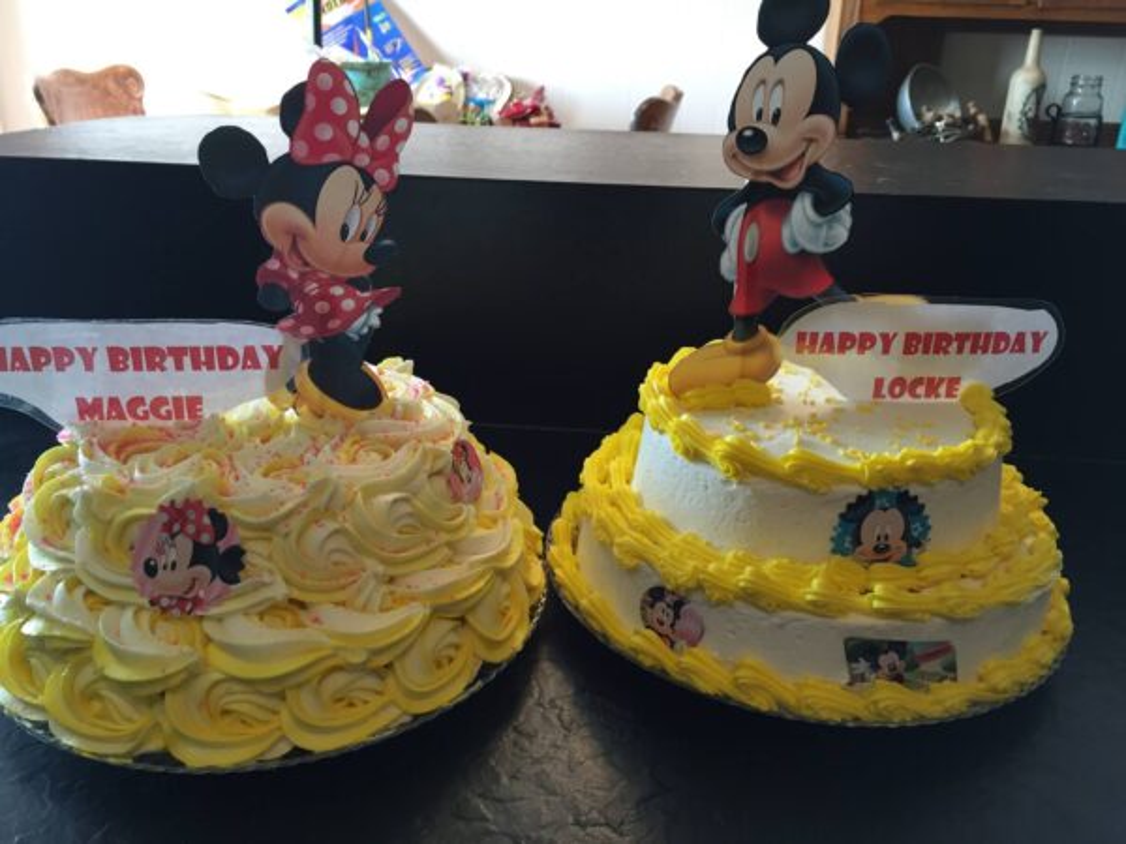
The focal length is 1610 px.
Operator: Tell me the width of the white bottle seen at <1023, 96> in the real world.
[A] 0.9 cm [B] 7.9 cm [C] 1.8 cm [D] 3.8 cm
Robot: B
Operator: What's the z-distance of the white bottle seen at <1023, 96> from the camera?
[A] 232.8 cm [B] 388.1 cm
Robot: B
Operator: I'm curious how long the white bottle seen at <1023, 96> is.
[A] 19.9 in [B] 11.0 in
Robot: B
